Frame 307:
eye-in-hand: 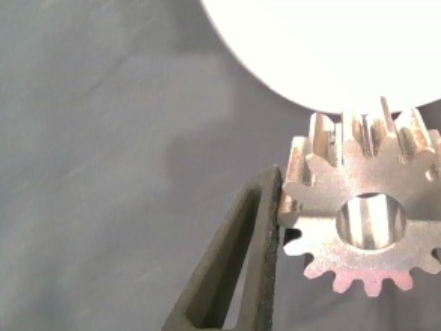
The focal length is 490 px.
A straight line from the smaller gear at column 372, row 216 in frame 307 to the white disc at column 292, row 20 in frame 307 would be 10.6 centimetres long.
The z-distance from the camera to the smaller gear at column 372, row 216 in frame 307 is 11.1 centimetres.
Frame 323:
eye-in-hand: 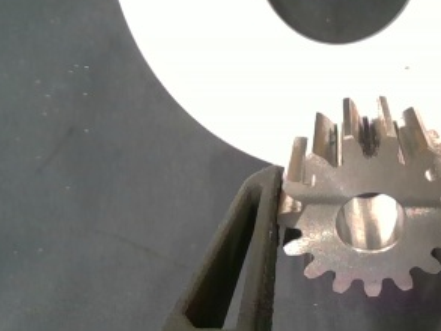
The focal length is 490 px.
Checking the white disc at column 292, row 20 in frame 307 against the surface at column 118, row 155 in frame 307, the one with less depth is the white disc at column 292, row 20 in frame 307.
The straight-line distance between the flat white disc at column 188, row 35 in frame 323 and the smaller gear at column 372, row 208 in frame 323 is 9.0 centimetres.
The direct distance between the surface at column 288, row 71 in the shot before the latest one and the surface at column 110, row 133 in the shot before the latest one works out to 7.9 centimetres.
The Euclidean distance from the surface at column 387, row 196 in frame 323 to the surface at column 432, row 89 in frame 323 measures 6.8 centimetres.
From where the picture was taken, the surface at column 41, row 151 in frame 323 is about 19.8 centimetres away.
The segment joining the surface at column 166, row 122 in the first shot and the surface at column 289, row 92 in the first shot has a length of 5.4 centimetres.
